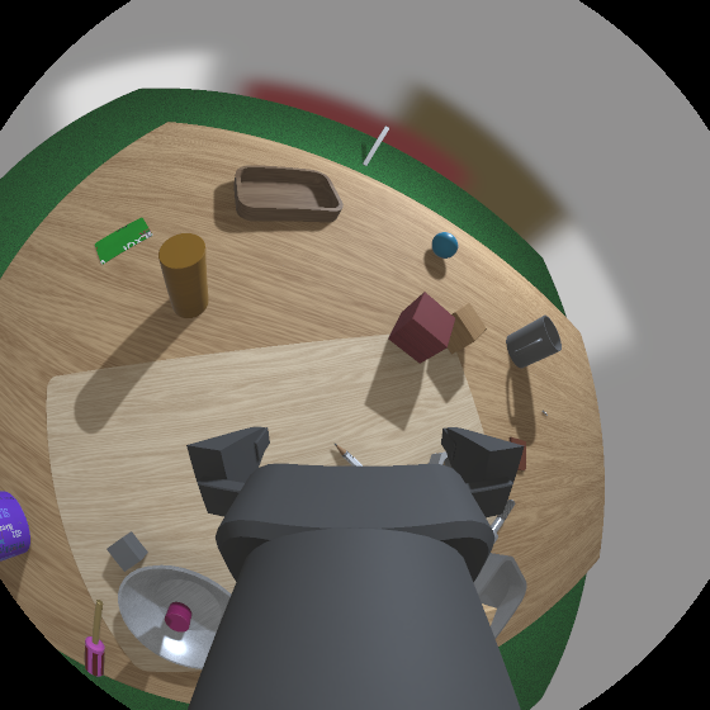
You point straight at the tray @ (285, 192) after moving 125 mm left and 288 mm up.
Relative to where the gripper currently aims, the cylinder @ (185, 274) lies 151 mm left and 104 mm up.
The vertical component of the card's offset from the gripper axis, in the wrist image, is 185 mm up.
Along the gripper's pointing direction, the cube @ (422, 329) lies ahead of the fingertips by 194 mm.
